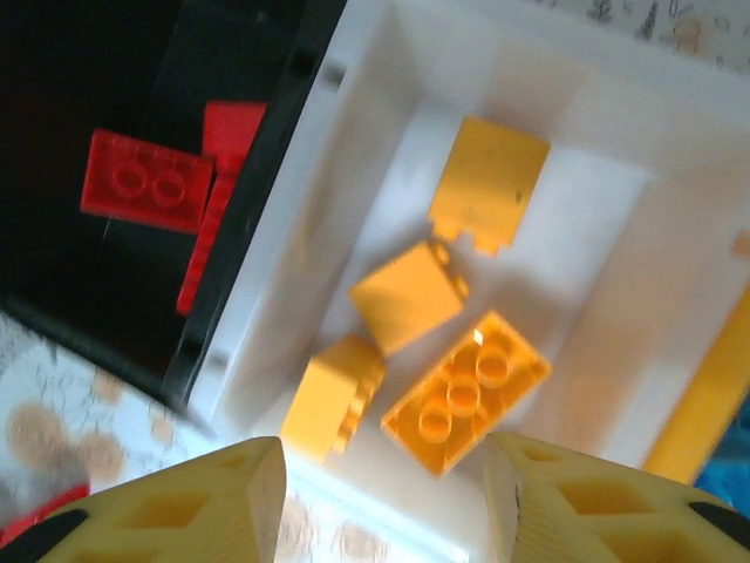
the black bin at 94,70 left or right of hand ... Left
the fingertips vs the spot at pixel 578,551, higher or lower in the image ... Higher
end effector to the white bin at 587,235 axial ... 4 inches
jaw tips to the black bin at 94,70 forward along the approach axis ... 5 inches
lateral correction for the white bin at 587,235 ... Right
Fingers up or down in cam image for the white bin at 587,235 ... Up
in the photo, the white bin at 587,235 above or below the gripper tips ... Above
